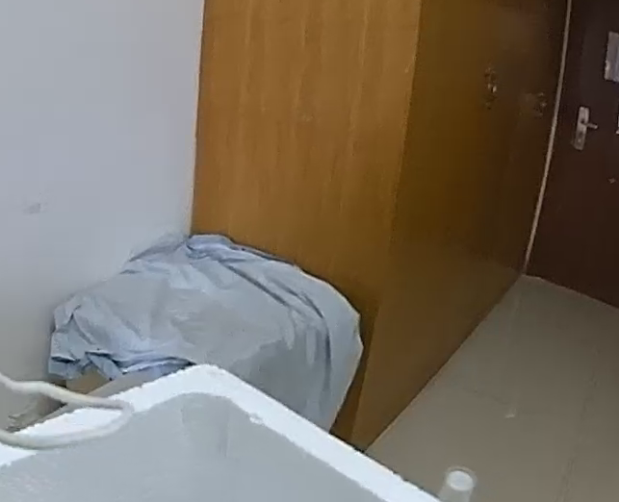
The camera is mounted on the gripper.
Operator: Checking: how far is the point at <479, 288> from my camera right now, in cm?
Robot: 253.5 centimetres
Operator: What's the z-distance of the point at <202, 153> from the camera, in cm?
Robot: 159.5 centimetres
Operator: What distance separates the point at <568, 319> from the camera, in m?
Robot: 3.052 metres
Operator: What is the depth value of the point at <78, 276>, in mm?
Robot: 1335 millimetres
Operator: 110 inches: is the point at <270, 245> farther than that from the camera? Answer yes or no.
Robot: No
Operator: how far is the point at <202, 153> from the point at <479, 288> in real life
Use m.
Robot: 1.463 metres
